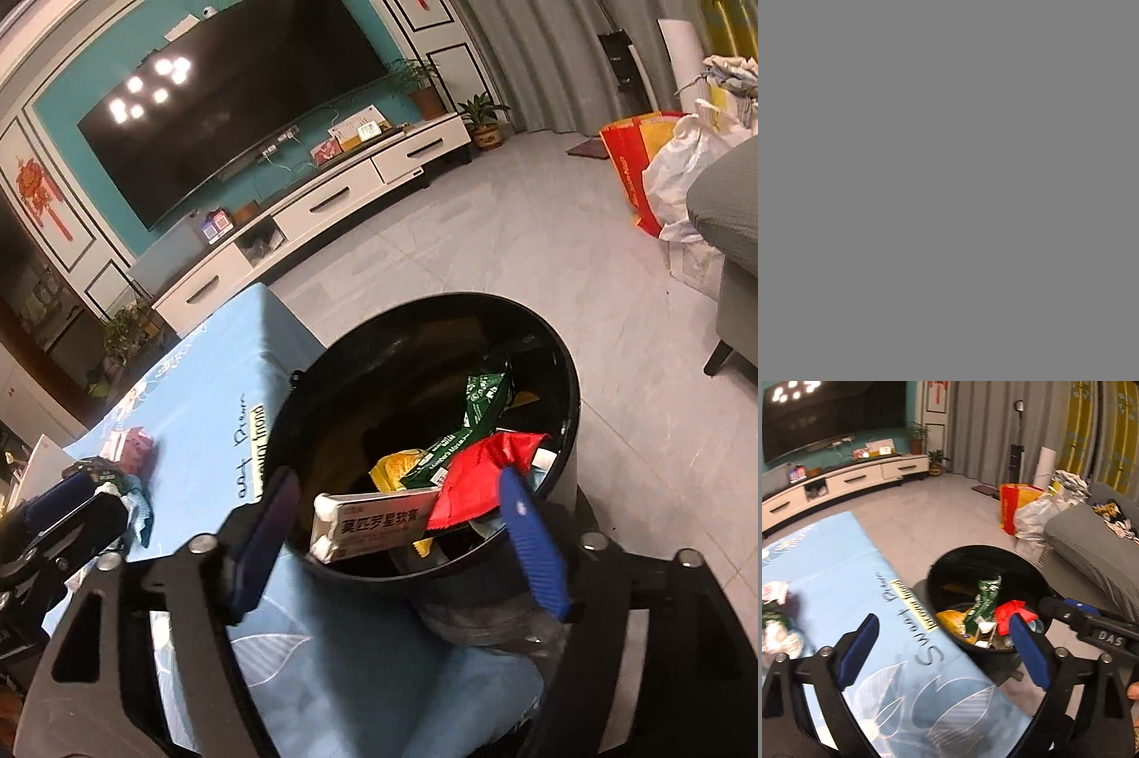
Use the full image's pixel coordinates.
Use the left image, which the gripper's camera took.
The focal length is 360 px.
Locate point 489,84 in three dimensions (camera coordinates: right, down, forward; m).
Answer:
(0.713, -2.016, 1.738)

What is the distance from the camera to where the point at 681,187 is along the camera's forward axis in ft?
1.474

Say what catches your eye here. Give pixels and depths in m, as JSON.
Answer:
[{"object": "bin", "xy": [568, 374], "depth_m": 0.177}]

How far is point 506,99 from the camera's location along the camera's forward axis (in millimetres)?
1778

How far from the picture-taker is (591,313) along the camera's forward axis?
28.60 inches

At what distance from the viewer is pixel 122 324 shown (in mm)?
1789

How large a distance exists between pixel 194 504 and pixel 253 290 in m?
0.396

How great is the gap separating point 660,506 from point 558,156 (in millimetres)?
1766

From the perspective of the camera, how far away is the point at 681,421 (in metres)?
0.464

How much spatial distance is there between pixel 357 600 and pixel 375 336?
21.5 centimetres

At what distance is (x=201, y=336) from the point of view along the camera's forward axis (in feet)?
1.876

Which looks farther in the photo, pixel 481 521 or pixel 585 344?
pixel 585 344

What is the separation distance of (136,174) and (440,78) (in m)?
1.918

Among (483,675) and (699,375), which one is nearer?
(483,675)

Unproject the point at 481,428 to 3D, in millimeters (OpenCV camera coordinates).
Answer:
(84, 41, 284)

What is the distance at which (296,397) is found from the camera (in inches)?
11.55

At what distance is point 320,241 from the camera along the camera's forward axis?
1.895m

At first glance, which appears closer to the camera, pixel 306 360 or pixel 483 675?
pixel 483 675
